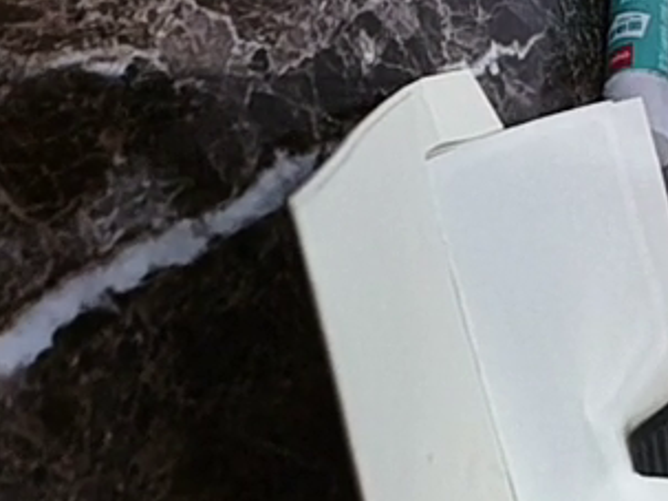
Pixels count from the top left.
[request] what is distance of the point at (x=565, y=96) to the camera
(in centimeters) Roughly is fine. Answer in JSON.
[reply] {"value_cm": 21}
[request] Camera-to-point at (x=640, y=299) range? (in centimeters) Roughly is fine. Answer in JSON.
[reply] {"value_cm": 18}
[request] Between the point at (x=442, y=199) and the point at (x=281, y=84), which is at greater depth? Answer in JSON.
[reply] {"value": "point at (x=442, y=199)"}
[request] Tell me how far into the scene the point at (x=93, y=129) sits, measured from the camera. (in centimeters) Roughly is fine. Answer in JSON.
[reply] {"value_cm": 10}
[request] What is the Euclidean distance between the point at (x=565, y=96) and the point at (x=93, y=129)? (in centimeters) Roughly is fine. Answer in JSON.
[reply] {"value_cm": 15}
